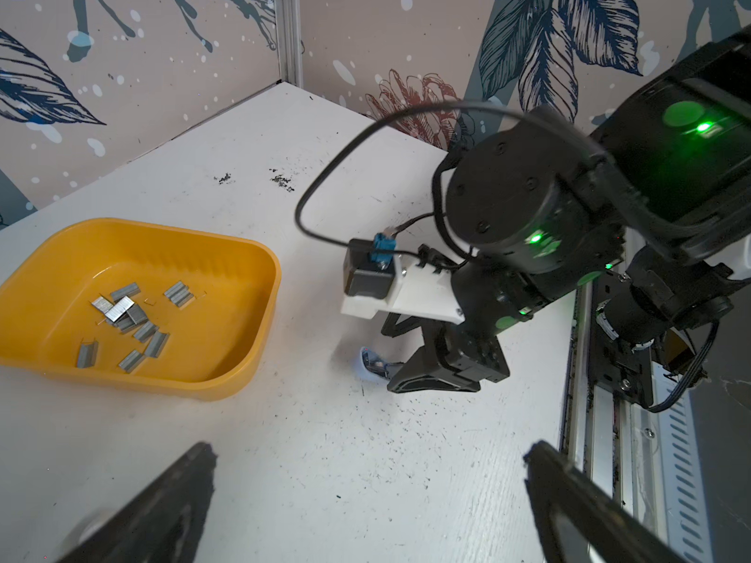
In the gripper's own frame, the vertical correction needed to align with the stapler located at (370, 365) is 0.13 m down.
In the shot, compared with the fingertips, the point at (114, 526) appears lower.
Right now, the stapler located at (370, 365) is 0.23 m from the gripper tips.
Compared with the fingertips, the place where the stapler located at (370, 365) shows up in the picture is higher.
